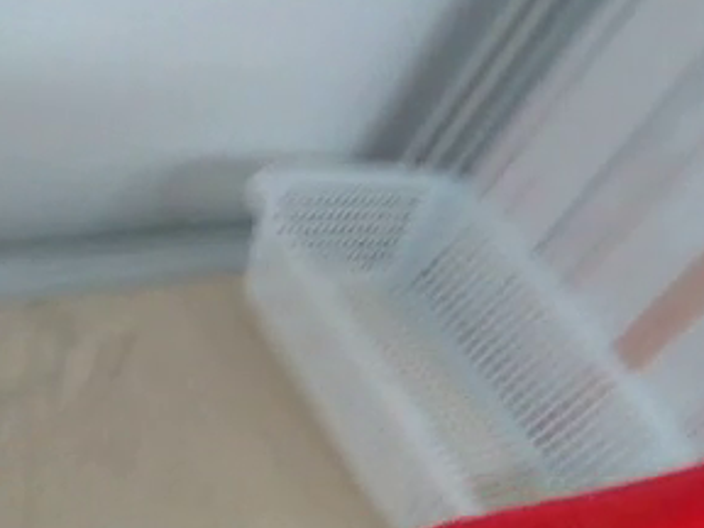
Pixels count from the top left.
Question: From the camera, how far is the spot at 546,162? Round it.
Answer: About 85 centimeters

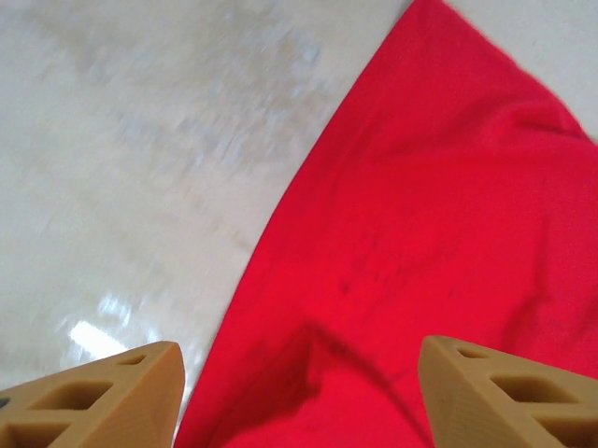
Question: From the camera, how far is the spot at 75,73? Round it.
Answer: About 19 centimeters

